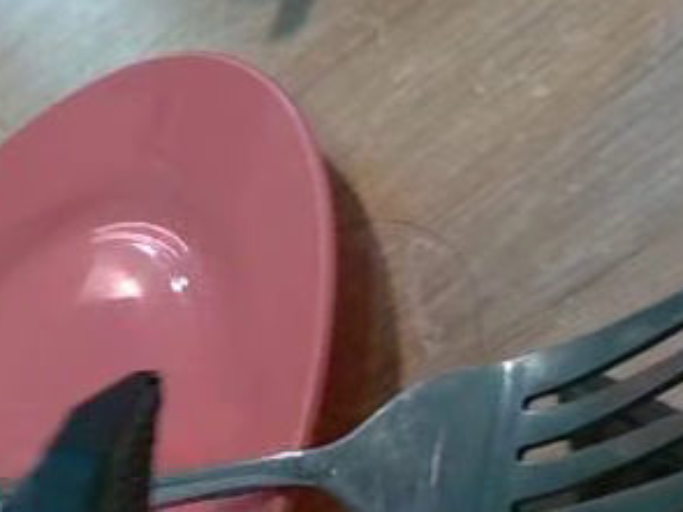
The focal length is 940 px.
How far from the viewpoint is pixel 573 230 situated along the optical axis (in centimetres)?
14.2

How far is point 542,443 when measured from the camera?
0.095 metres

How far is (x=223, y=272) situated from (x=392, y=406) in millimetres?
80

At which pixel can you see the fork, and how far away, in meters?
(494, 455), 0.097 meters

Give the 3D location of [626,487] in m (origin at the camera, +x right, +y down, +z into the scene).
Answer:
(0.025, 0.020, 0.083)

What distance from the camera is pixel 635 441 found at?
0.085 metres

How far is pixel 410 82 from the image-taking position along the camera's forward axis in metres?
0.188

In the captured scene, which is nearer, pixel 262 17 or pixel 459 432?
pixel 459 432

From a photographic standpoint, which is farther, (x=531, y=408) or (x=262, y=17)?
(x=262, y=17)

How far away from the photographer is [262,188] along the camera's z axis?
0.168 metres

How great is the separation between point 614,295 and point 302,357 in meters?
0.044

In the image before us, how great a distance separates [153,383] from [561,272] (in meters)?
0.064

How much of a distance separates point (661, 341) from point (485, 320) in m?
0.042

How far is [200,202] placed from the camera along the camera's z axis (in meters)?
0.193

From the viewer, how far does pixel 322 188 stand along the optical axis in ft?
0.483

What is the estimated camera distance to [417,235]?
162 millimetres

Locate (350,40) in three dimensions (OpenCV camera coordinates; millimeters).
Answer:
(2, -48, 211)

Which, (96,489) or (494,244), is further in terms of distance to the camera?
(494,244)
